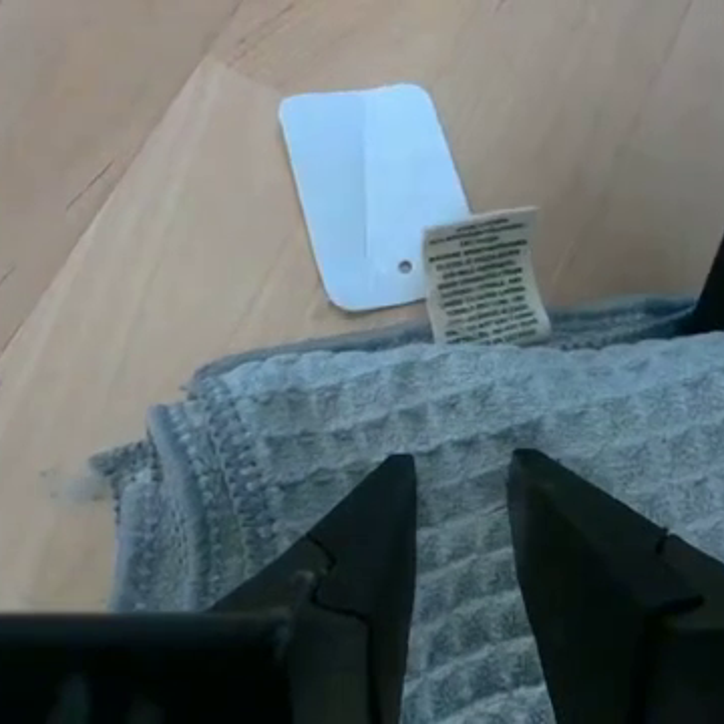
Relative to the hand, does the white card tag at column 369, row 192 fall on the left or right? Left.
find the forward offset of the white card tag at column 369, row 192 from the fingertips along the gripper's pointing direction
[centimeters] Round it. 5 centimeters forward.
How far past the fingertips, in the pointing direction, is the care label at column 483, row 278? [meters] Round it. 0.04 meters ahead.
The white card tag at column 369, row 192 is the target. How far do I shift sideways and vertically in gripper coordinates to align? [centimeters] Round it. Move the gripper 2 centimeters left and 4 centimeters up.
